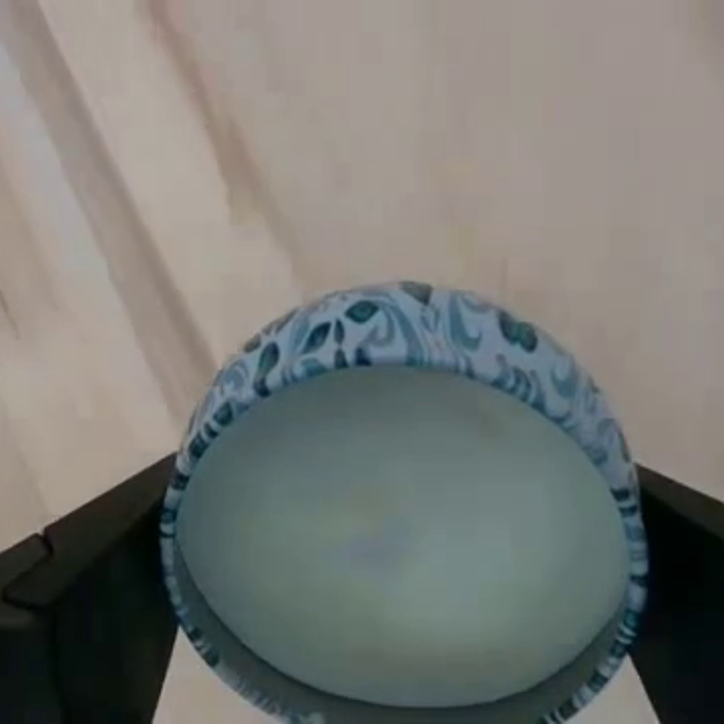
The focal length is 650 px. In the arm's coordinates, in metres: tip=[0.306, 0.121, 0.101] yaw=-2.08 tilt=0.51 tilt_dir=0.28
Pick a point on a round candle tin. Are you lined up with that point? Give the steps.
Round candle tin: at (403, 533)
Spot straight below the gripper: (475, 424)
Error right in the picture ≈ 0.007 m, ignoring height (the point only appears left of the landing spot because of the viewpoint)
Error up in the picture ≈ -0.005 m
Picture right, in the arm's axes = (cos(yaw), sin(yaw)) = (cos(-2.08), sin(-2.08)) = (-0.487, -0.873)
Picture up, in the arm's axes = (-sin(yaw), cos(yaw)) = (0.873, -0.487)
Move = error right * picture right + error up * picture up = 0.007 * (-0.487, -0.873) + (-0.005) * (0.873, -0.487) = (-0.008, -0.004) m
Goal = tip + move = (0.306, 0.121) + (-0.008, -0.004) = (0.298, 0.117) m
Length of the move = sqrt((-0.008)^2 + (-0.004)^2) = 0.009 m
Lined up (within 0.02 m)? 0.009 < 0.02, so yes
